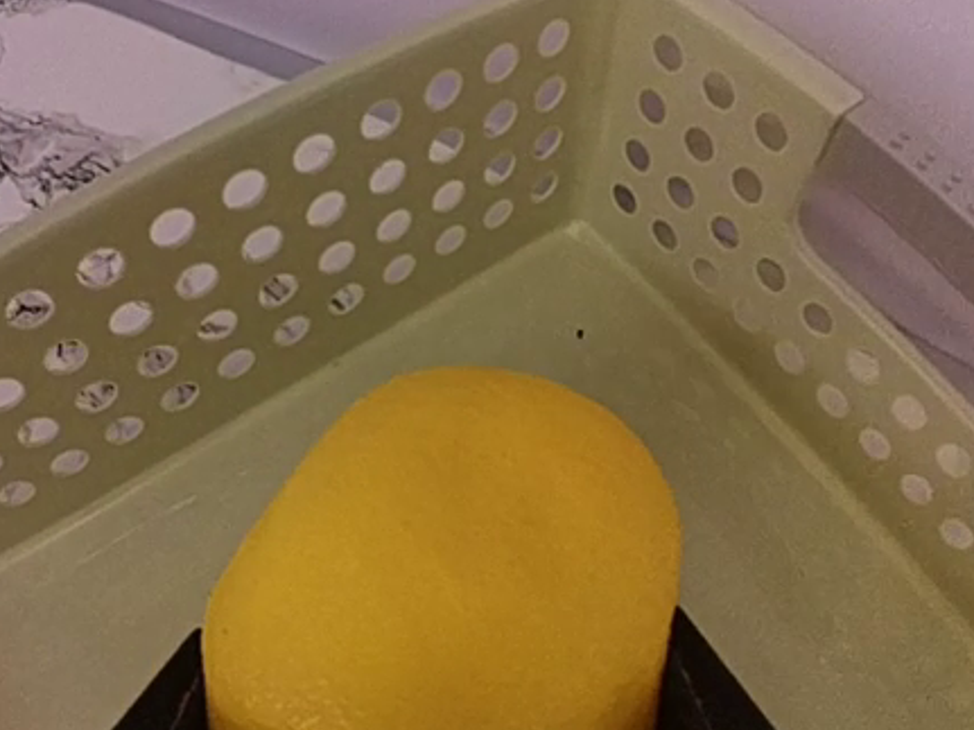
Imagine arms parked at each side of the frame. Which arm, right or left, would need to stretch less to reach the pale green basket at x=789, y=525?
Answer:
Right.
To centre the pale green basket at x=789, y=525 in view, should the wrist camera pan left or right?
Answer:
Right.
